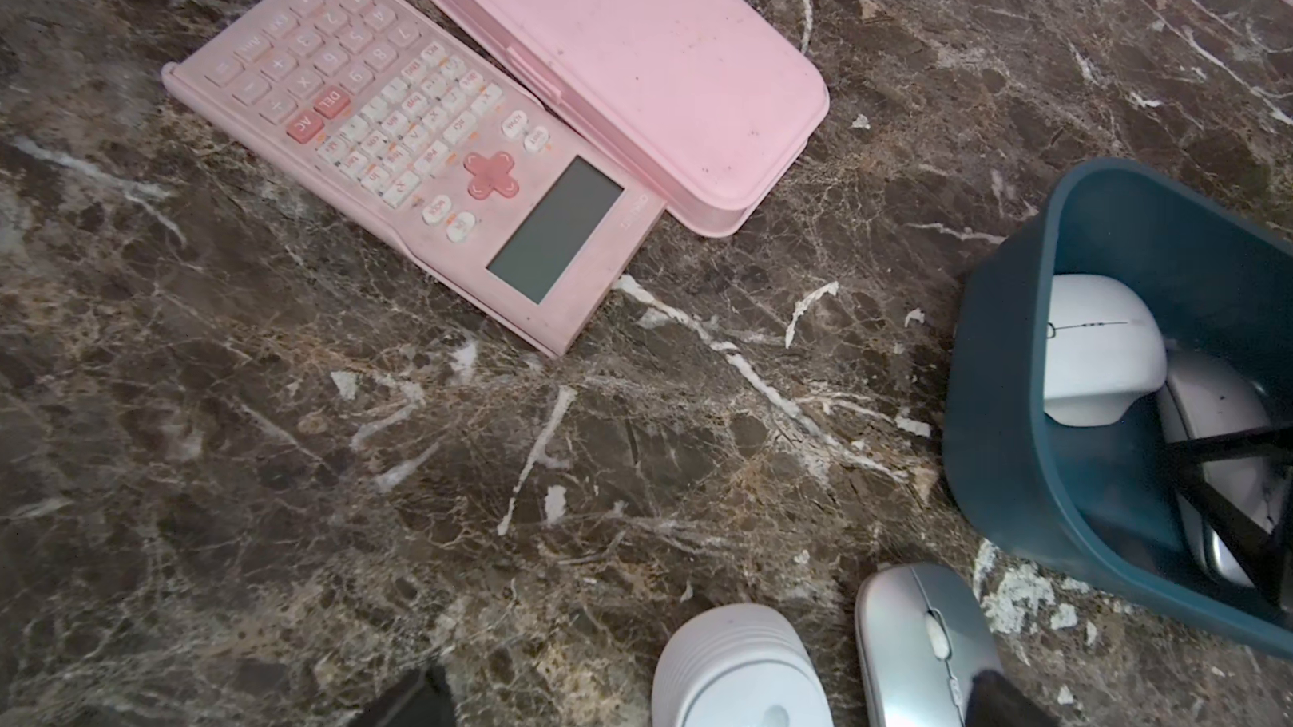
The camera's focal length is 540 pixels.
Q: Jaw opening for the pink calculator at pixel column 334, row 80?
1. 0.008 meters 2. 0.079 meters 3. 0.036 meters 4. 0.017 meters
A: 2
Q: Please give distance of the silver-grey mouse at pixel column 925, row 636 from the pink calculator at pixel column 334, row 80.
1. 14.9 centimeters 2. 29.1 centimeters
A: 2
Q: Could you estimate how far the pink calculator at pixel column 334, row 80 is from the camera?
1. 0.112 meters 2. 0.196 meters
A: 2
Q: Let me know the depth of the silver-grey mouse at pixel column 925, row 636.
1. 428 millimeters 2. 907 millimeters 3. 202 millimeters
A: 3
